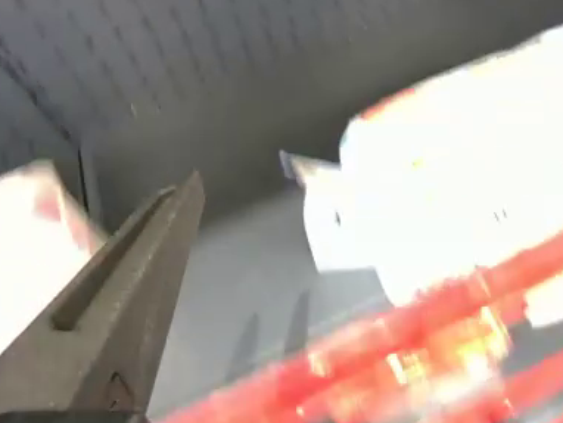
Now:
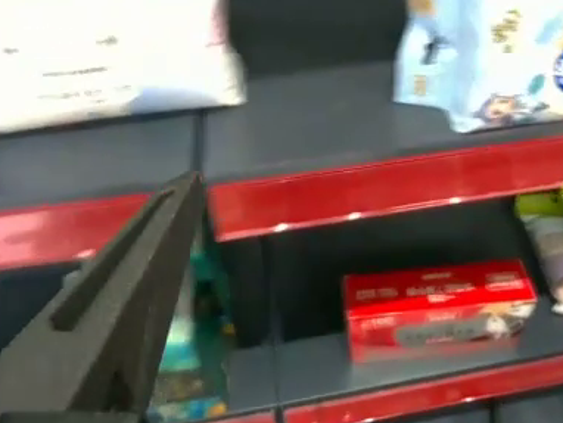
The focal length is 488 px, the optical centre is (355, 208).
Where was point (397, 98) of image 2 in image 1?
[319, 267]
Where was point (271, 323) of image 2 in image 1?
hidden
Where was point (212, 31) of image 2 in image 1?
hidden
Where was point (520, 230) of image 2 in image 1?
hidden
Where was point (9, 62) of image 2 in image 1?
out of view
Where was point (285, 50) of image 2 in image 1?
hidden
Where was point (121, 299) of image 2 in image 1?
on the gripper
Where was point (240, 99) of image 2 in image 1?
hidden
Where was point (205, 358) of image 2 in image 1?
out of view
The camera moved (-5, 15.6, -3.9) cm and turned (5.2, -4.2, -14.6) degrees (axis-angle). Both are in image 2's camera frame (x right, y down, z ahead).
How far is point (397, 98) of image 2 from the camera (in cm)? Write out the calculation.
Same point in image 1: (319, 267)
Lens distortion: small
With the camera's turn undone = (319, 267) rotated by (-5.2, 4.2, 14.6) degrees = (335, 305)
Parallax in y = 305 - 98 = 207 px
Pixels from centre = 305 - 208 = 97 px
Depth = (focal length × move down - pixels from centre × move ahead) / parallax = (488 × 15.6 - 97 × (-3.9)) / 207 = (7612.8 - (-378.3)) / 207 = 7991.1 / 207 = 38.6 cm
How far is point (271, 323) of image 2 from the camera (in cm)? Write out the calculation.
Same point in image 1: hidden, so can't triangulate
Depth ≈ 69.3 cm
